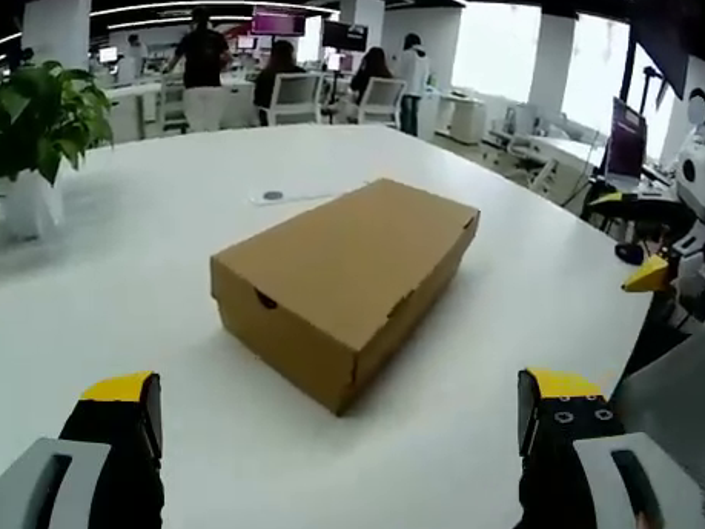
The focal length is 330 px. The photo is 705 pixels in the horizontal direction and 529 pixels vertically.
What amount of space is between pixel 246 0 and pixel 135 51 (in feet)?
8.28

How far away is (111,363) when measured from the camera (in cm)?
24.4

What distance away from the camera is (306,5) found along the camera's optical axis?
548.6 cm

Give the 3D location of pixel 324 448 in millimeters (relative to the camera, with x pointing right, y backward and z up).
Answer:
(-20, -228, -146)

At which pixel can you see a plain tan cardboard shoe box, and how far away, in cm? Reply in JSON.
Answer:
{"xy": [346, 280], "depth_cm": 25.5}

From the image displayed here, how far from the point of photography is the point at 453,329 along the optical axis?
35.4cm

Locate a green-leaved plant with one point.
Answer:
(11, 131)

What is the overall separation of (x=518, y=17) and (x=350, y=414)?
5993 millimetres

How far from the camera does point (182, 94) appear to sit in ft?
7.74

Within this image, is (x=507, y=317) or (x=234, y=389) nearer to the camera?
(x=234, y=389)

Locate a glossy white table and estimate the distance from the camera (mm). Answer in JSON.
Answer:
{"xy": [69, 328], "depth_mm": 258}

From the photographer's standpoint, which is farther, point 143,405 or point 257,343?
point 257,343

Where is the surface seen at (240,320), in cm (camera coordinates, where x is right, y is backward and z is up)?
(-9.9, -27.5, -5.1)

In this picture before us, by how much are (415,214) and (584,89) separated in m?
5.06

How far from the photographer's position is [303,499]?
0.19 metres

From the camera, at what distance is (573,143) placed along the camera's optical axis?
2285 mm

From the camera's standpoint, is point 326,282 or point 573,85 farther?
point 573,85

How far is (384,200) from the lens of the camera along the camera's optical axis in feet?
1.29

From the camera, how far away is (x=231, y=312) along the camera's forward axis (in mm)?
281

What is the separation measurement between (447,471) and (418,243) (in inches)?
8.36
